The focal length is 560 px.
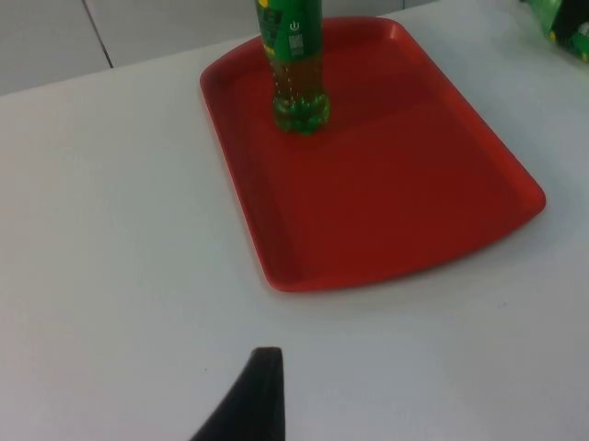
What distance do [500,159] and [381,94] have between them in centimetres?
15.6

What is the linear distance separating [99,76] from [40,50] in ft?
0.230

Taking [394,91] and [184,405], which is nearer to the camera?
[184,405]

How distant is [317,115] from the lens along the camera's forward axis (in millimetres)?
585

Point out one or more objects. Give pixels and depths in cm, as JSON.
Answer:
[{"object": "tray", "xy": [414, 221], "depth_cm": 50.8}, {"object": "standing bottle", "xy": [296, 64], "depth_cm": 52.7}]

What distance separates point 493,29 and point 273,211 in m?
0.378

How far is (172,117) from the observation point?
643mm

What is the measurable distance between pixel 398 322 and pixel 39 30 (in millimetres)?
527

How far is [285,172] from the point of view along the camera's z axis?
565 mm

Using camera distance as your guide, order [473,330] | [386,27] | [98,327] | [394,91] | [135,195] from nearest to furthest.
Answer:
[473,330]
[98,327]
[135,195]
[394,91]
[386,27]

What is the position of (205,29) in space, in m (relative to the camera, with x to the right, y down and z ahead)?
(-0.116, -0.252, 0.711)

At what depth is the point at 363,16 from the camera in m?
0.696

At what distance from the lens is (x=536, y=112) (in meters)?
0.589

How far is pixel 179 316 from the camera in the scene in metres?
0.471

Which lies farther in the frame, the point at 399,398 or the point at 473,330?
the point at 473,330

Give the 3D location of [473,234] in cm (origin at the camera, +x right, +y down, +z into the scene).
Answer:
(15.1, 0.3, 48.9)

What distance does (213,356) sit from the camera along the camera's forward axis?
44.4 centimetres

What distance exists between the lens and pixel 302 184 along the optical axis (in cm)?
55.1
